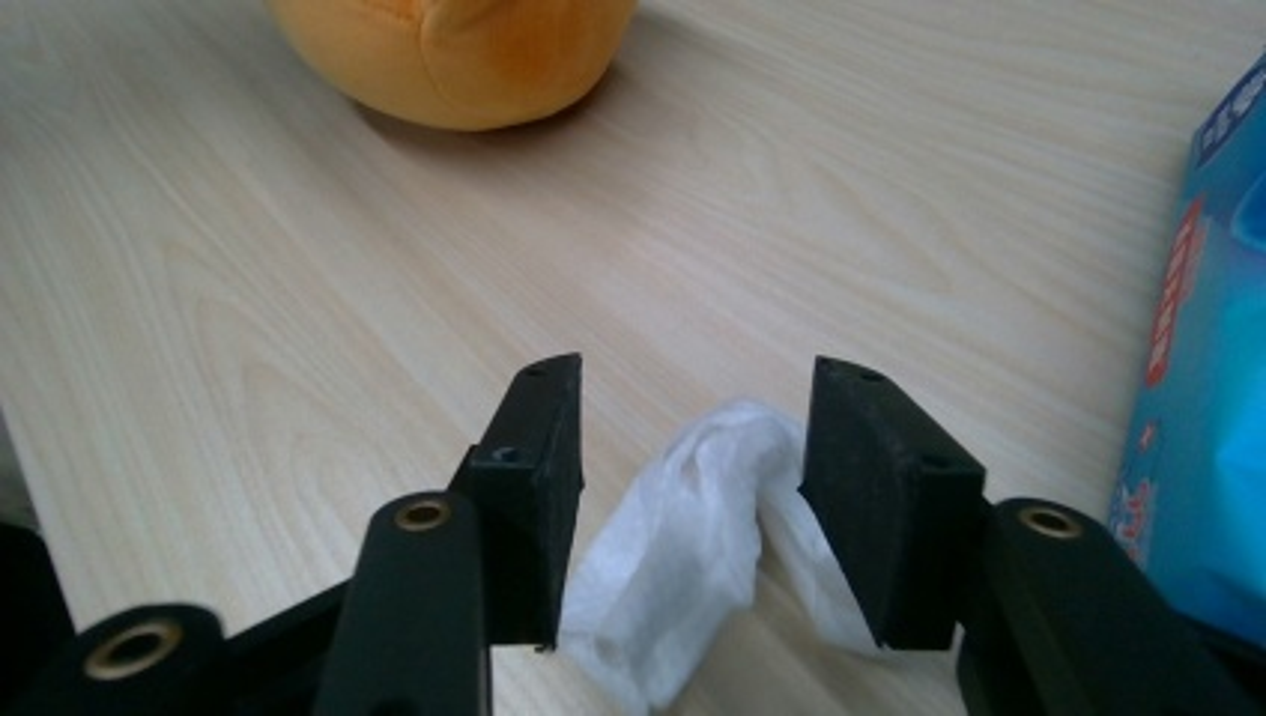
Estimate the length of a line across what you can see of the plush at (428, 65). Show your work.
Physical size ~ 10.1 cm
Opposite edges: (312, 65), (604, 65)
Size in pixels = 604 - 312 = 292 px
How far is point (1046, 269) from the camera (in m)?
0.19
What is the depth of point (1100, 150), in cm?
21.6
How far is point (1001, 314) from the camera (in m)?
0.18
